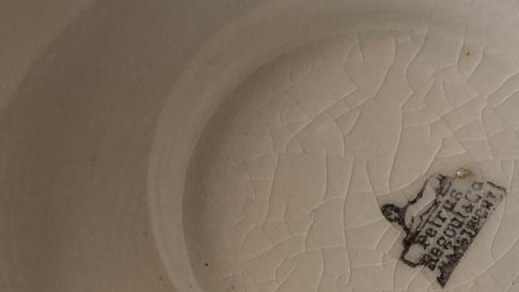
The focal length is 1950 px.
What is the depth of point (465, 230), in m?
0.242
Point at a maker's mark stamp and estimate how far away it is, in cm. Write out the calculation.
Position in the image: (443, 219)
Opposite edges: (402, 259), (493, 181)
Apparent size = √((493 - 402)² + (259 - 181)²) = 120 px
Actual size ≈ 1.5 cm
Depth = focal length · actual size / apparent size = 1950 · 1.5 / 120 = 24.4 cm
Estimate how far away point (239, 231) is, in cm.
24.4
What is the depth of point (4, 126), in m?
0.229
